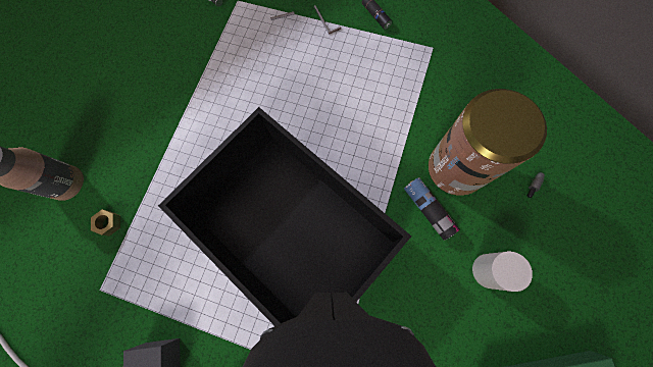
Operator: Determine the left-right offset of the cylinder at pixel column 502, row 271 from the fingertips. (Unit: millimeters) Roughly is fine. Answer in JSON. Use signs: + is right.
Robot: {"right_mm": 163}
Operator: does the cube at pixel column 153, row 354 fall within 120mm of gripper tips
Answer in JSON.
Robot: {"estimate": false}
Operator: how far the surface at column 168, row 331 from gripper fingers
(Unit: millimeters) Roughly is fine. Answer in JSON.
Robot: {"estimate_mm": 285}
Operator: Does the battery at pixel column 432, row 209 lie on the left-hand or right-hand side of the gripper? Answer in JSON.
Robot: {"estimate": "right"}
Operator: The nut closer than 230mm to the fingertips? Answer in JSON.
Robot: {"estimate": false}
